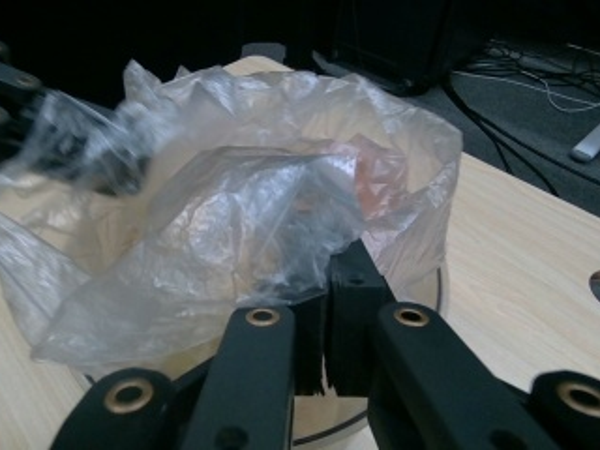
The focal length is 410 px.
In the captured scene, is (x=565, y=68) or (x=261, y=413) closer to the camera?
(x=261, y=413)

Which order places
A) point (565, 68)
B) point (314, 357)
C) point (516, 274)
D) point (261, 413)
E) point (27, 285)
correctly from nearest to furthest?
1. point (261, 413)
2. point (314, 357)
3. point (27, 285)
4. point (516, 274)
5. point (565, 68)

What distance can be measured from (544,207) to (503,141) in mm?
1272

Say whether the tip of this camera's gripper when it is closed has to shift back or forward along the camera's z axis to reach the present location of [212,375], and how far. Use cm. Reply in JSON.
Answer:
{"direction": "back", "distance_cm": 5.3}

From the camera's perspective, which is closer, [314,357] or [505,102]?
[314,357]

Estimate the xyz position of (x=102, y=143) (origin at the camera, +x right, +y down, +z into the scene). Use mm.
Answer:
(-63, -26, 126)

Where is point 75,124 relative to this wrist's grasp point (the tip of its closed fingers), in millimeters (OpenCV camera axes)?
(-74, -40, 12)

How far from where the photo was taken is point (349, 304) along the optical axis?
8.0 centimetres

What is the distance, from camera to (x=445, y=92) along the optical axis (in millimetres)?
1781

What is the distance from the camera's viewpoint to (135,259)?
0.351 ft

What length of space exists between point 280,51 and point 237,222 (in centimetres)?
165.6

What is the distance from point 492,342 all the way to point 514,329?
0.03m

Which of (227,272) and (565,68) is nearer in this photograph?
(227,272)

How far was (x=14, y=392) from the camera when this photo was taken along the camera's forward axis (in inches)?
10.97

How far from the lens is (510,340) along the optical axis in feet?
1.07

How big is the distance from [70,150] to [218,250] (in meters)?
0.06

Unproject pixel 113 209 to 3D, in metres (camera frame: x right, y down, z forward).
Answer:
(-0.072, -0.006, 0.153)

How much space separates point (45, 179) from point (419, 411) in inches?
5.10

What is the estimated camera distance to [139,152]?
137 millimetres

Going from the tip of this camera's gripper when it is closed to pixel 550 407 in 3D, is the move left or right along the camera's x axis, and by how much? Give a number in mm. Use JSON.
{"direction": "right", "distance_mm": 30}

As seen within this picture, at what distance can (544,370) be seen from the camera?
311 mm

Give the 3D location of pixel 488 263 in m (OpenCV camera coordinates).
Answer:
(0.170, 0.035, 0.377)

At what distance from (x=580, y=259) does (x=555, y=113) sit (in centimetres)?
160.1

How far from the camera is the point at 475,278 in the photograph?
0.36 meters

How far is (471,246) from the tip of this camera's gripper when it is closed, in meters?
0.32

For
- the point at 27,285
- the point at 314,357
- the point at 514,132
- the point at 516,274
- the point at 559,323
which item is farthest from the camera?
the point at 514,132

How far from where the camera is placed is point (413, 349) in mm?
65
